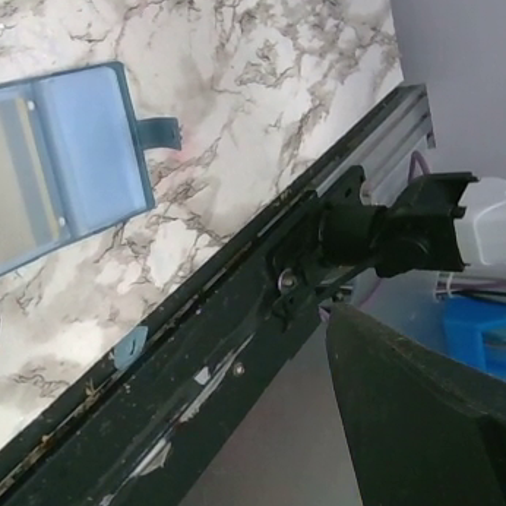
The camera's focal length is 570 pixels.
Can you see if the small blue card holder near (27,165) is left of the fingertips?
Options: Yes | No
Yes
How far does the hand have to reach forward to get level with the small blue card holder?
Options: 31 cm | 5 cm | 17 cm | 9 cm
17 cm
